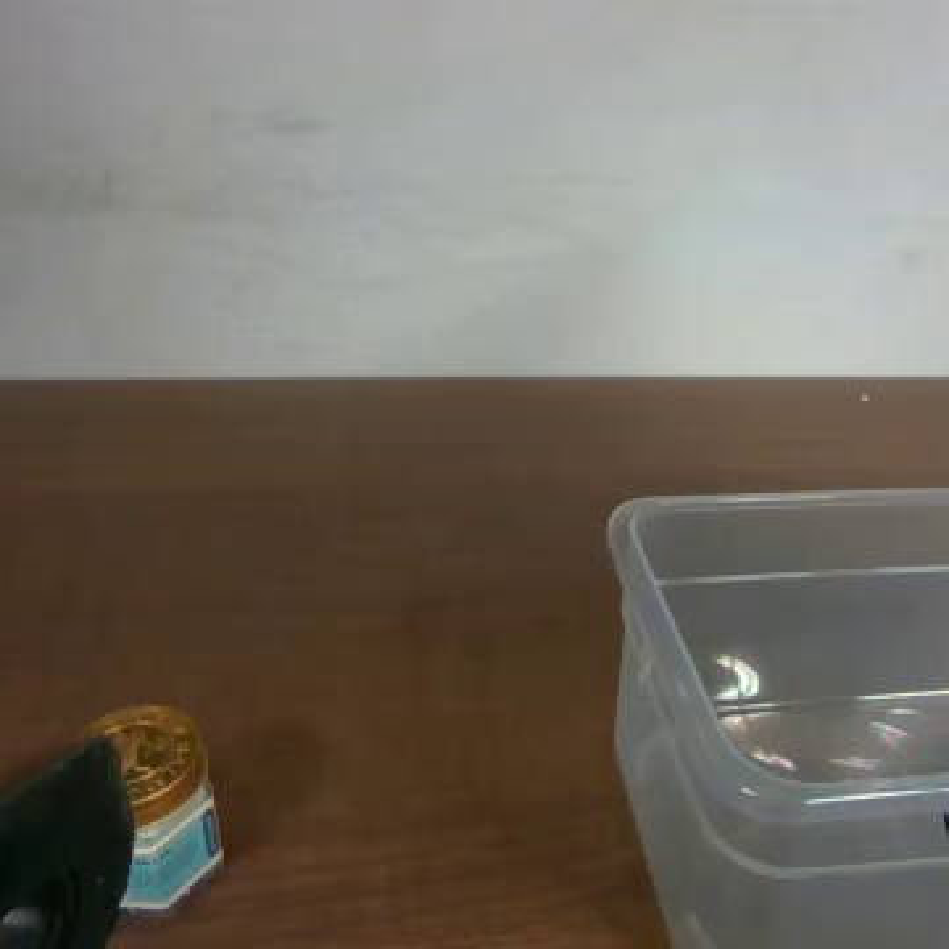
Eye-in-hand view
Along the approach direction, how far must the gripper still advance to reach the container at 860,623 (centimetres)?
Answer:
20.3 centimetres.
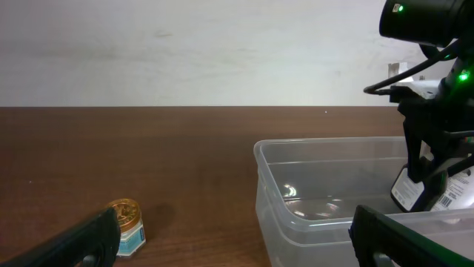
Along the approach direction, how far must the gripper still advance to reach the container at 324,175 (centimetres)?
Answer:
20.3 centimetres.
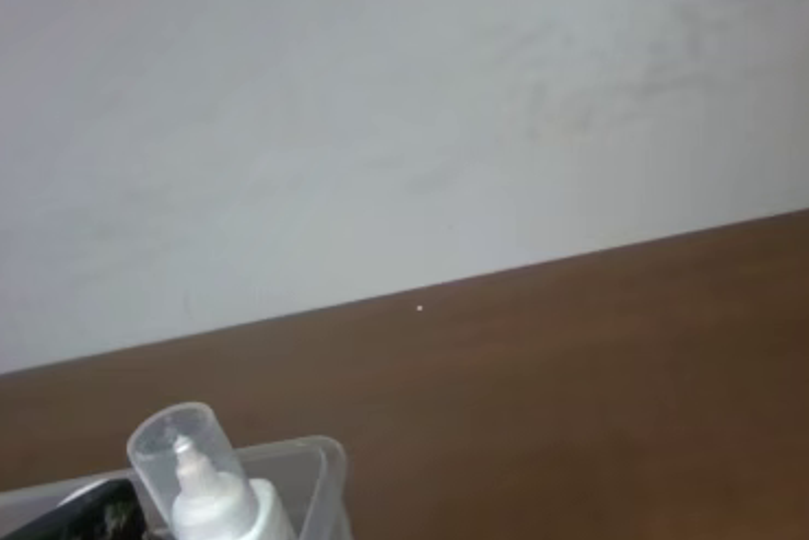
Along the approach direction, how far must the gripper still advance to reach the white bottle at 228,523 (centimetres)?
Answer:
11.4 centimetres.
